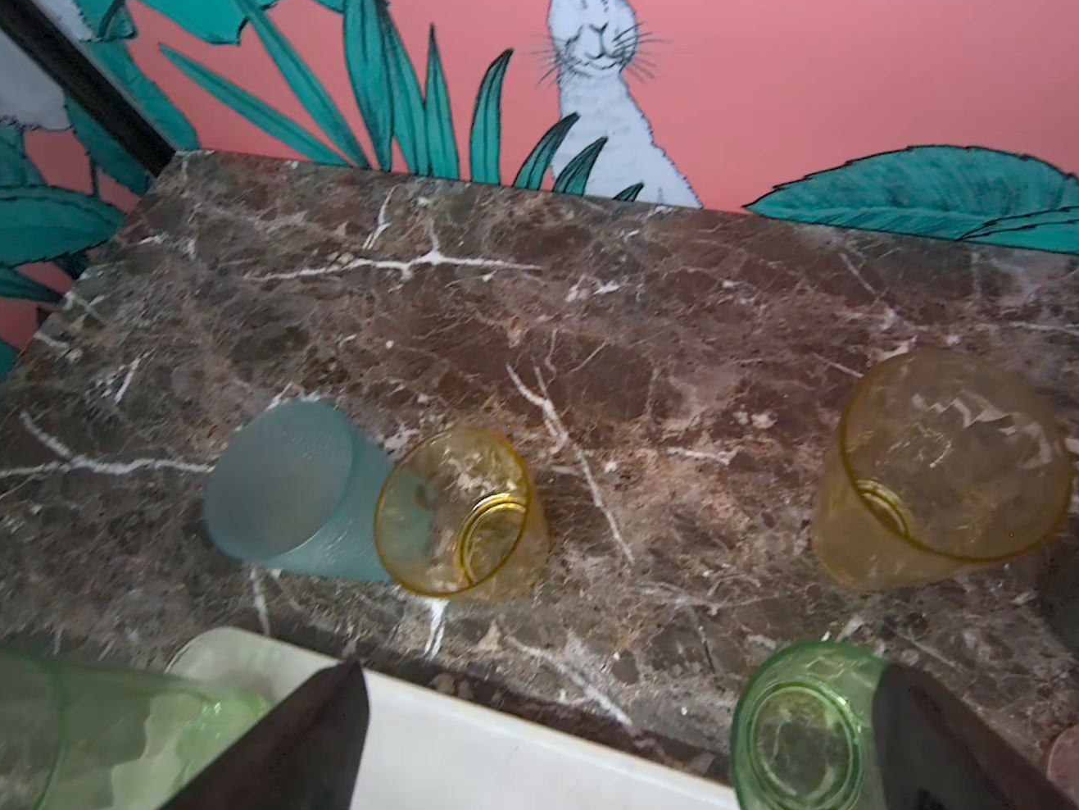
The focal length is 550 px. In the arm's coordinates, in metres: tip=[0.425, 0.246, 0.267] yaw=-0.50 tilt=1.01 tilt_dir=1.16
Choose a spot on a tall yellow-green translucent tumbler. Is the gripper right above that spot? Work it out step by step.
Tall yellow-green translucent tumbler: pixel (4, 750)
Where the gripper would land: (675, 724)
Offset right in the image ~ -0.255 m
Offset up in the image ~ -0.008 m
Image right, in the arm's axes = (cos(yaw), sin(yaw)) = (cos(-0.50), sin(-0.50)) = (0.878, -0.479)
Image up, in the arm's axes = (-sin(yaw), cos(yaw)) = (0.479, 0.878)
Move = offset right * image right + offset up * image up = -0.255 * (0.878, -0.479) + (-0.008) * (0.479, 0.878) = (-0.228, 0.115) m
Target = tip + move = (0.425, 0.246) + (-0.228, 0.115) = (0.197, 0.361) m
Length of the move = sqrt((-0.228)**2 + 0.115**2) = 0.255 m
Lined up (within 0.02 m)? 0.255 >= 0.02, so no
